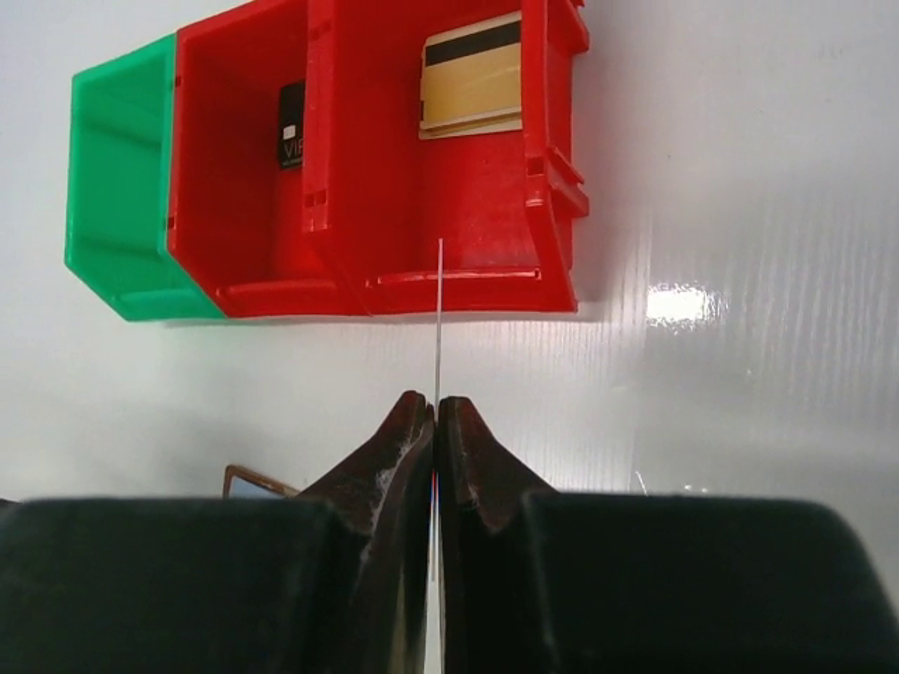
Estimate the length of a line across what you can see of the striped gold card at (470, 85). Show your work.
True span ≈ 6.0 cm
Opposite edges: (470, 25), (470, 134)
Span in the image = 134 - 25 = 109 px
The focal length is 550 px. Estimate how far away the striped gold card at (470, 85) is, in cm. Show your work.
Depth = focal length × true span / span in the image = 550 × 6.0 / 109 = 30.3 cm
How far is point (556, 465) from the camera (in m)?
0.29
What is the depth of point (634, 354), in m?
0.28
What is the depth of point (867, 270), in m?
0.23
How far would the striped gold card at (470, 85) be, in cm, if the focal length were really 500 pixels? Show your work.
Depth = focal length × true span / span in the image = 500 × 6.0 / 109 = 27.5 cm
